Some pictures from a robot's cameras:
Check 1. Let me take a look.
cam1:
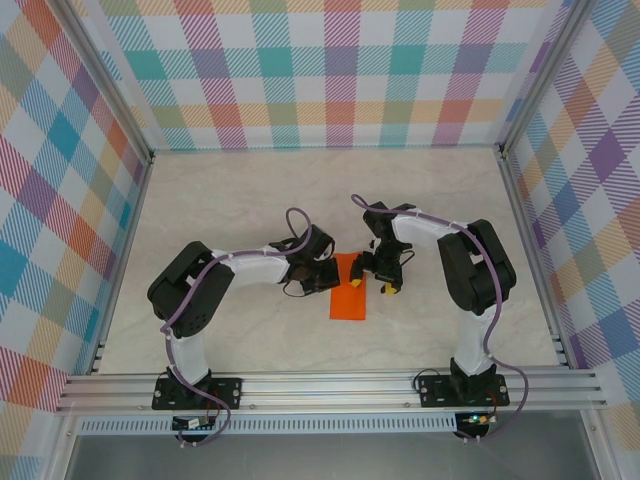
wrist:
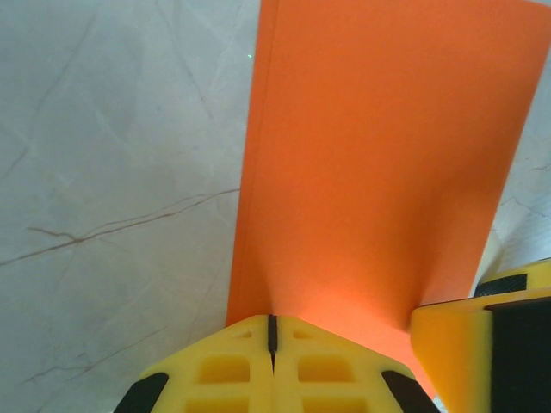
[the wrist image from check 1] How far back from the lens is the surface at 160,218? 69mm
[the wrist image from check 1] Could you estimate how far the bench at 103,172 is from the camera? 61mm
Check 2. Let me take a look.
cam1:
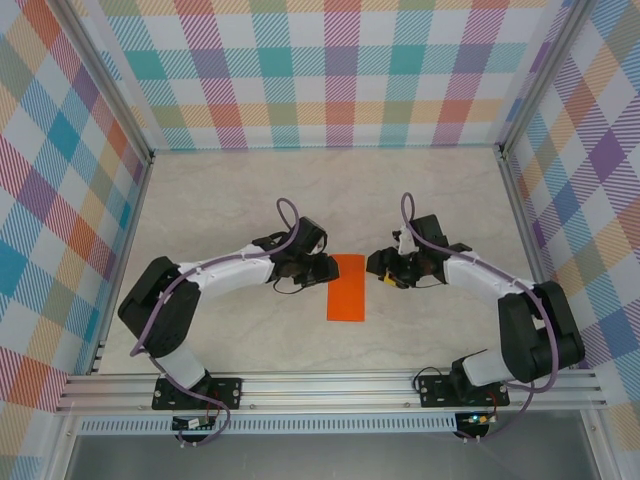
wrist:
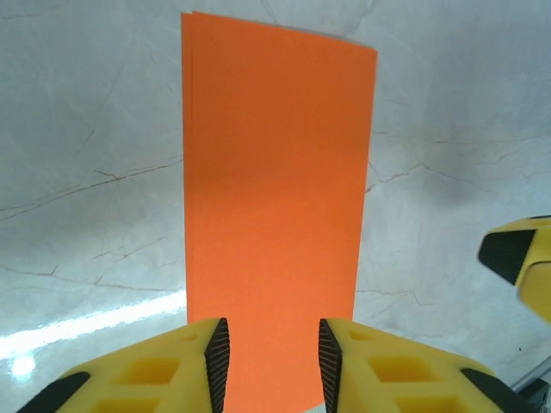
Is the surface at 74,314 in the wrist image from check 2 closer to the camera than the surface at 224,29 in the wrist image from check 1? No
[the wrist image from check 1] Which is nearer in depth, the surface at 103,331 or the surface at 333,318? The surface at 103,331
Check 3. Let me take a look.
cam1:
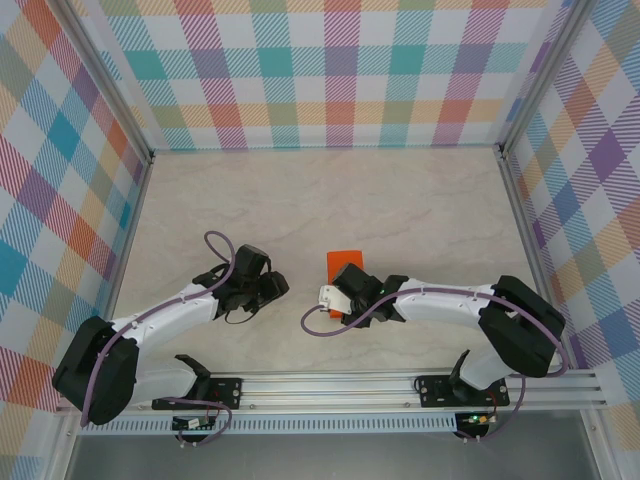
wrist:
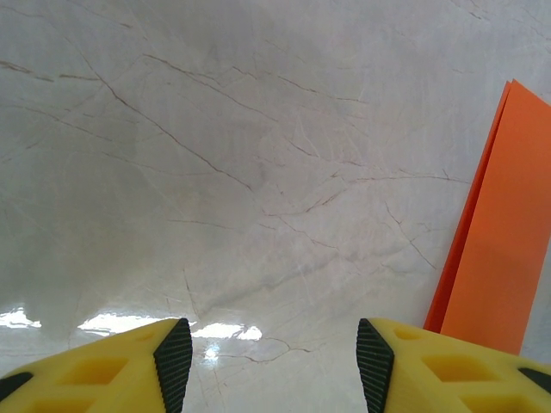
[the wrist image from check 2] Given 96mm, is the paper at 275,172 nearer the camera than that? No
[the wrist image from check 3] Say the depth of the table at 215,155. 118mm
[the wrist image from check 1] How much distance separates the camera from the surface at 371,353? 69mm
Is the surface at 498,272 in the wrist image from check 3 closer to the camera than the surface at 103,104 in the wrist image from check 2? No
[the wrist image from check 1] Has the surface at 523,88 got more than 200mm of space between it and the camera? No
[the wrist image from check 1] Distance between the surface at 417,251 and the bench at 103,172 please 106mm
